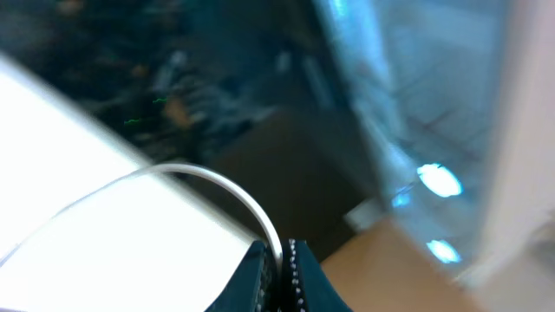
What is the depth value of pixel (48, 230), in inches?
18.7 in
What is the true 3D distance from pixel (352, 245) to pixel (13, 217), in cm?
87.4 cm
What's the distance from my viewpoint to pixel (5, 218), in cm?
43.3 cm
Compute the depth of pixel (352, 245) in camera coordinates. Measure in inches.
37.9 in
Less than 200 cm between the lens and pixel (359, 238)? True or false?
true
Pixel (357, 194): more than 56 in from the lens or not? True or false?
false
